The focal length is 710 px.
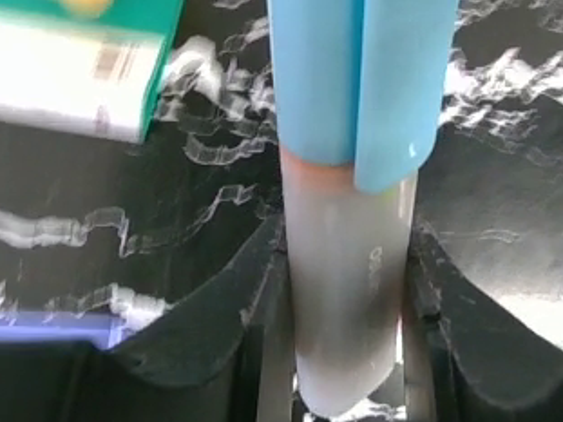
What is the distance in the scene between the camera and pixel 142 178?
367 mm

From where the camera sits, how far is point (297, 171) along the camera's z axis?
0.099 metres

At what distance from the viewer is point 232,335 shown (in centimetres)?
8.7

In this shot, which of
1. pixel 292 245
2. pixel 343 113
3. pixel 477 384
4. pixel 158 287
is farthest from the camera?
pixel 158 287

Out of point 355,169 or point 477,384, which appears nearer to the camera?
point 477,384

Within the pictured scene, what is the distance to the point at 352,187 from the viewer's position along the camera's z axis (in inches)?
3.83

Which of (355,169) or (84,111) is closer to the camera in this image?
(355,169)

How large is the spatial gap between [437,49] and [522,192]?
280mm

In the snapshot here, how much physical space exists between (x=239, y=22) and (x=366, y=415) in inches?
8.26

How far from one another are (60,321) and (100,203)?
0.059m

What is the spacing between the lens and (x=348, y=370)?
136 millimetres

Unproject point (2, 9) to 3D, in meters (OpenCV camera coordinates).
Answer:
(-0.148, -0.108, 0.386)

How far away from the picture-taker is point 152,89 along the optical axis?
1.209ft

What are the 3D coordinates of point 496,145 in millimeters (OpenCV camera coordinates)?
(110, -33, 350)

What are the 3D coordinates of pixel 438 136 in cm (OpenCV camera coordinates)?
(8.1, -3.8, 35.4)

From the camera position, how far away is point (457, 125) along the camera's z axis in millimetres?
354

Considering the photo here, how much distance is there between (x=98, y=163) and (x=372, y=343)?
10.53 inches

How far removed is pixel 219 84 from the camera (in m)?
0.372

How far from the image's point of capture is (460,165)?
350 millimetres

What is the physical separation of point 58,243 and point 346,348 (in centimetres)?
26.4

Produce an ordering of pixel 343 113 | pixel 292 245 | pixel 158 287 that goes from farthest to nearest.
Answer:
pixel 158 287, pixel 292 245, pixel 343 113

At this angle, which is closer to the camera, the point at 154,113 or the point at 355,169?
the point at 355,169

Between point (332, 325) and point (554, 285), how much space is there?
0.799ft
